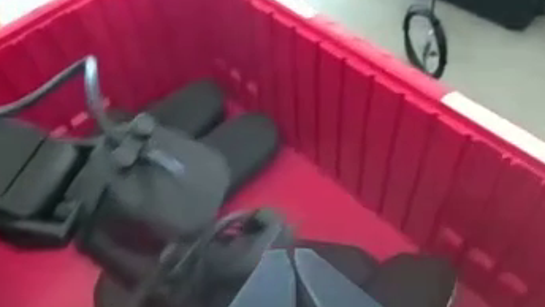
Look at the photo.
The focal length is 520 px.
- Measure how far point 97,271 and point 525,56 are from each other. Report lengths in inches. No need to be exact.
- 83 inches.
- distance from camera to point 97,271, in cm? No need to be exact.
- 56 centimetres.
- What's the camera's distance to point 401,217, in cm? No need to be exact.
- 52 centimetres.
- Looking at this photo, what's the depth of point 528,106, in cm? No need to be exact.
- 200 centimetres.
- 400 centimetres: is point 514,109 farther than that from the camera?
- No.
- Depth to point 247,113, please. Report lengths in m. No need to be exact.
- 0.64 metres.
